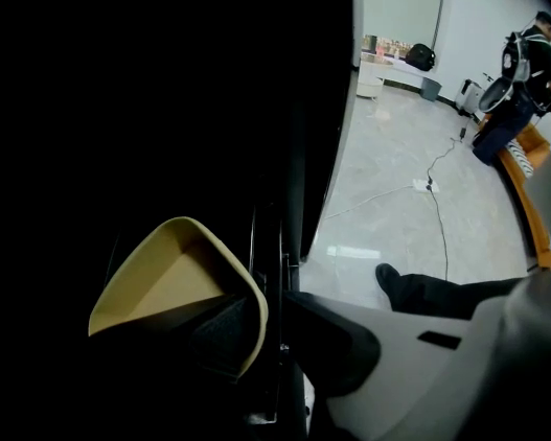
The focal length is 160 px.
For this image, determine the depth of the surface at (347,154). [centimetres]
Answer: The surface at (347,154) sits about 110 centimetres away.
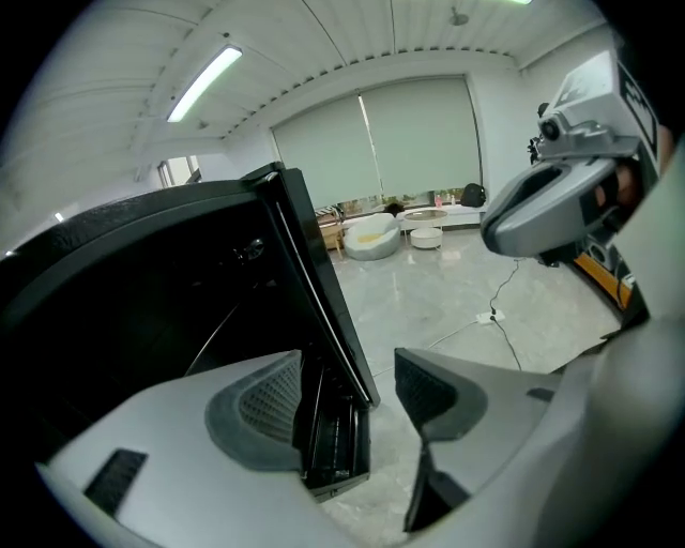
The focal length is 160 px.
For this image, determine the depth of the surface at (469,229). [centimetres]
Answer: The surface at (469,229) sits about 228 centimetres away.
